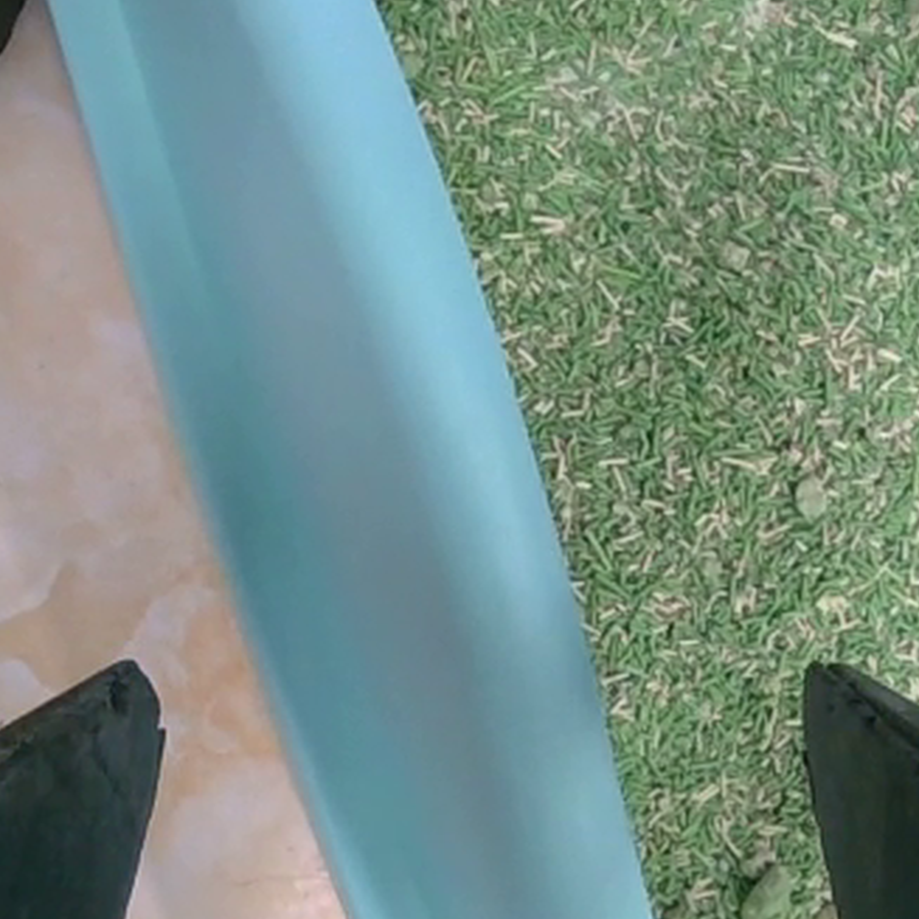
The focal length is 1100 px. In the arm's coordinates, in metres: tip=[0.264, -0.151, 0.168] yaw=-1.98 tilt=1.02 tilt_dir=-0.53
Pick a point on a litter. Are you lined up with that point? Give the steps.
Litter: at (858, 383)
Spot straight below the gripper: (468, 694)
Error right in the image ≈ 0.127 m
Error up in the image ≈ 0.086 m
Image right, in the arm's axes = (cos(yaw), sin(yaw)) = (cos(-1.98), sin(-1.98)) = (-0.398, -0.917)
Image up, in the arm's axes = (-sin(yaw), cos(yaw)) = (0.917, -0.398)
Move = error right × image right + error up × image up = 0.127 × (-0.398, -0.917) + 0.086 × (0.917, -0.398) = (0.028, -0.151) m
Target = tip + move = (0.264, -0.151) + (0.028, -0.151) = (0.292, -0.302) m
Length of the move = √(0.028² + (-0.151)²) = 0.154 m
Lined up (within 0.02 m)? 0.154 ≥ 0.02, so no
